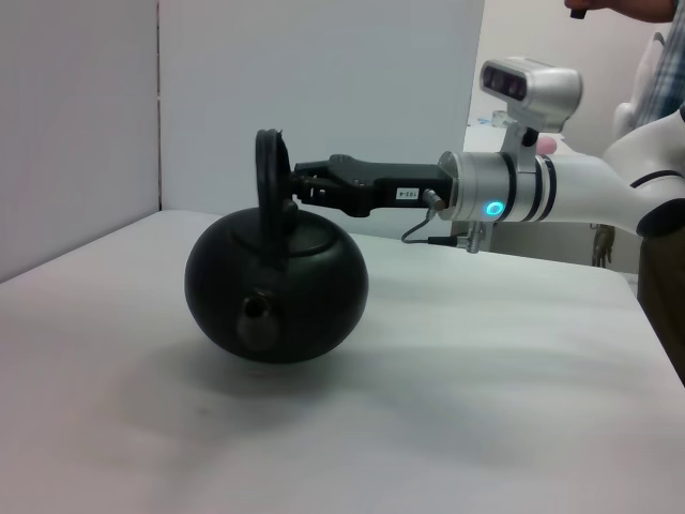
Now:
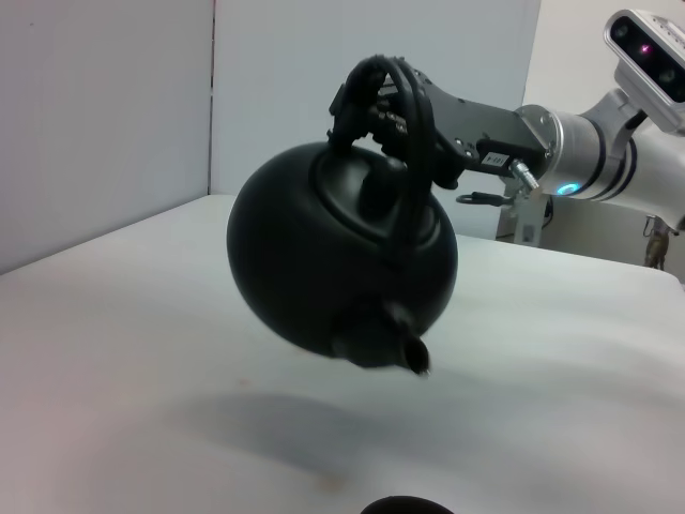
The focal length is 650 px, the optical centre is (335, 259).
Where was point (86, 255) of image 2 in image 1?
[33, 282]
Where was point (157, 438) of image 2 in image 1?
[115, 473]
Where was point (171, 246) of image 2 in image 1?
[122, 268]
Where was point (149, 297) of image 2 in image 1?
[101, 324]
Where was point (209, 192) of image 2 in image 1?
[161, 207]
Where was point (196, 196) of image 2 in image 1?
[146, 213]
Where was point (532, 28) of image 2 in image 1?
[471, 39]
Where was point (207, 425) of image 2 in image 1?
[165, 456]
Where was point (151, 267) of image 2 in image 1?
[102, 291]
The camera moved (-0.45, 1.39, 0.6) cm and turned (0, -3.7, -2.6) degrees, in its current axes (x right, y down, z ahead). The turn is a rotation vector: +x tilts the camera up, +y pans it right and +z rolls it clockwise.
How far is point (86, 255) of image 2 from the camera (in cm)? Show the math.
Match in image 1: (33, 282)
Lens distortion: small
Corrected for the turn = (33, 282) rotated by (0, 3.7, 2.6) degrees = (82, 269)
Parallax in y = 269 − 255 = 14 px
Pixels from centre = 269 − 259 = 10 px
Depth = (focal length × move down − pixels from centre × move ahead) / parallax = (650 × 1.39 − 10 × 0.6) / 14 = (903.5 − 6) / 14 = 897.5 / 14 = 64.1 cm
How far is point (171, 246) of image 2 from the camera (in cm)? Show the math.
Match in image 1: (122, 268)
Lens distortion: small
Corrected for the turn = (122, 268) rotated by (0, 3.7, 2.6) degrees = (167, 259)
Parallax in y = 259 − 246 = 13 px
Pixels from centre = 259 − 259 = 0 px
Depth = (focal length × move down − pixels from centre × move ahead) / parallax = (650 × 1.39 − 0 × 0.6) / 13 = (903.5 − 0) / 13 = 903.5 / 13 = 69.5 cm
